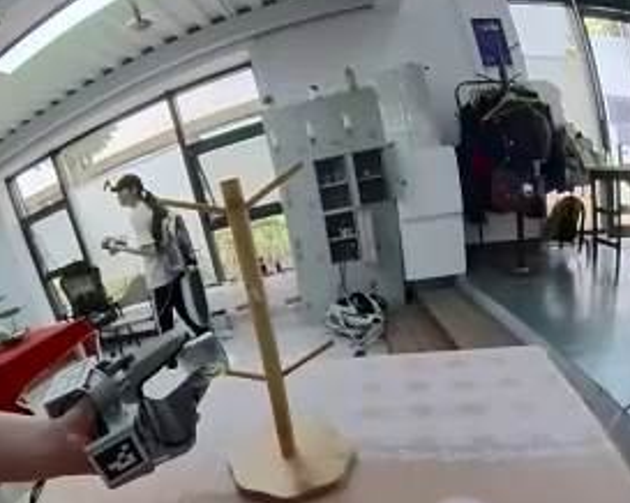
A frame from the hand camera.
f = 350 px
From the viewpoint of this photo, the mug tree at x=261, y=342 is 0.36 m away.
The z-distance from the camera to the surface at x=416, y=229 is 3.01 m.
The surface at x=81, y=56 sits 2.85 m from the camera.
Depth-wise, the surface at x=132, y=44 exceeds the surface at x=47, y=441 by 2.87 m.
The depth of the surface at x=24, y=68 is 2.49 m.
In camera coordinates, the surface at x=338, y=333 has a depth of 2.86 m.
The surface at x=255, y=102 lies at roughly 3.86 m from the camera.
